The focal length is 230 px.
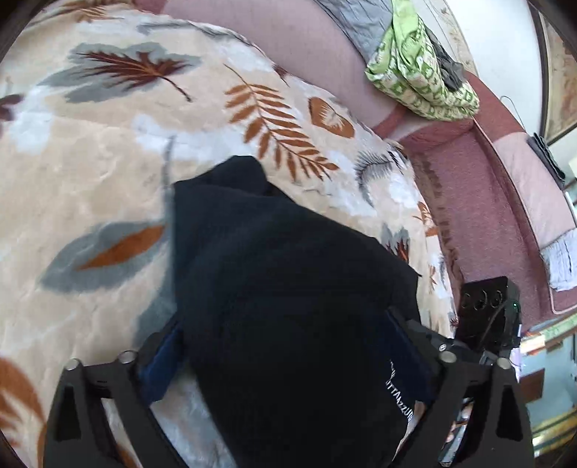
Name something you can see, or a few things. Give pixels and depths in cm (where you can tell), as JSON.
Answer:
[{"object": "pink sheet", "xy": [297, 43]}, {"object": "cream blanket", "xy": [86, 173]}, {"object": "green patterned cloth", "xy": [419, 65]}, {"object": "pants", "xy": [282, 261], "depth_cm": 12.5}]

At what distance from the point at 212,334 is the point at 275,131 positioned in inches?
7.95

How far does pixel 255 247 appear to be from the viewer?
4.83 inches

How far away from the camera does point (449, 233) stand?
0.593 metres

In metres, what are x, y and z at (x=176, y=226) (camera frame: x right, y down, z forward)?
(-0.062, -0.005, 0.114)

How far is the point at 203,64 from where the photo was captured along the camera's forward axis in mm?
190

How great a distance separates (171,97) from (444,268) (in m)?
0.637

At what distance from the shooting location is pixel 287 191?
19.5 cm

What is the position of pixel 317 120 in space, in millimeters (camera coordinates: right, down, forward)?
(44, -171, 312)

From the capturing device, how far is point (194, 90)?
0.167 metres

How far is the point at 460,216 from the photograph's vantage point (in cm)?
57.9

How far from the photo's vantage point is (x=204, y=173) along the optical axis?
0.444 feet

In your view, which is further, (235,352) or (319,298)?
(319,298)

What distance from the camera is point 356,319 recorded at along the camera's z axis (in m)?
0.123

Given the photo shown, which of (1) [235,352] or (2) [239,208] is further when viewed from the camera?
(2) [239,208]

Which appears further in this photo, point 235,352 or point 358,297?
point 358,297

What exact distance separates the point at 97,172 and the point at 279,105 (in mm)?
225

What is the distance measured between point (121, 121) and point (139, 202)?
0.216 feet
